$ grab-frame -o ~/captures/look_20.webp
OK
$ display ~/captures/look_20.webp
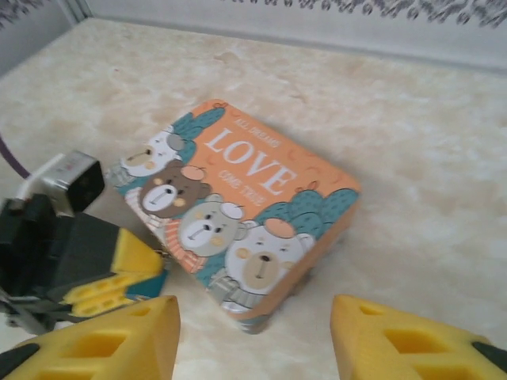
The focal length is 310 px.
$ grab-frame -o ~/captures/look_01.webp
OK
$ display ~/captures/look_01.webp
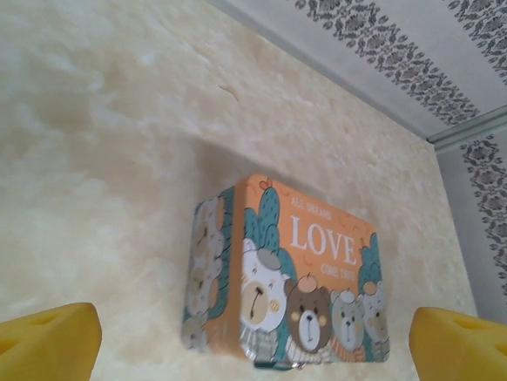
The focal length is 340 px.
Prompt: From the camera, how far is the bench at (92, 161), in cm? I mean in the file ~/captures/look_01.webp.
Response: 25.4 cm.

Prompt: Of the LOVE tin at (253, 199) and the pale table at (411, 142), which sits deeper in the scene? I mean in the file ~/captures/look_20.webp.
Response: The pale table sits farther back.

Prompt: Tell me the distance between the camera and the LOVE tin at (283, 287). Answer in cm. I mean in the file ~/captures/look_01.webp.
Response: Roughly 24.0 cm from the viewpoint.

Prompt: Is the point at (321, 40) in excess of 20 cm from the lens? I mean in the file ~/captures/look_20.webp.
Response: Yes.

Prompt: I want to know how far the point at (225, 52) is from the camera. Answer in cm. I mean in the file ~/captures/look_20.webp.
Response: About 48.9 cm.

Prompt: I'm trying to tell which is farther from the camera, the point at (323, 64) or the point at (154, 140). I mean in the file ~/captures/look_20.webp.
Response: the point at (323, 64)

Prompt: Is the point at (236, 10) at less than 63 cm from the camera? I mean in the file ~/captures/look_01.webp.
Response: Yes.

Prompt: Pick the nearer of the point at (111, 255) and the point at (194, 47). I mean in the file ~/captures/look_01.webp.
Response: The point at (111, 255), by the look of it.

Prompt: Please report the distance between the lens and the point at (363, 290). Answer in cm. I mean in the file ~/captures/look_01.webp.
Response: 30.4 cm from the camera.

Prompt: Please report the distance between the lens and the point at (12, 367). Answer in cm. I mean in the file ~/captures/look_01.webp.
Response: I'd say 6.2 cm.

